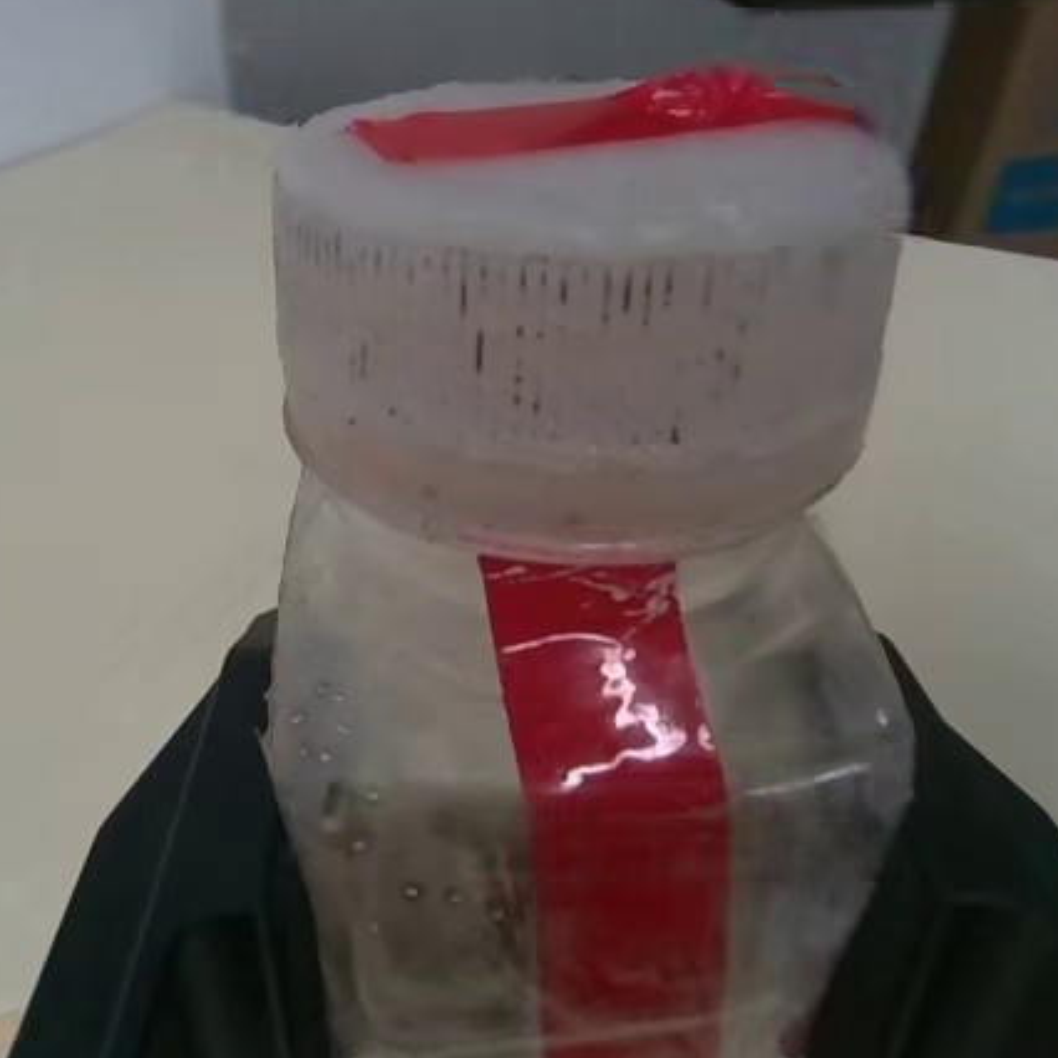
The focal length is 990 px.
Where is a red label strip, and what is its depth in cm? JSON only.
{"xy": [619, 766], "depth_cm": 5.8}
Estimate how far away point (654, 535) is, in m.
0.061
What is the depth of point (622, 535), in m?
0.061
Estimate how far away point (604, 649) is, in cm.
6.1
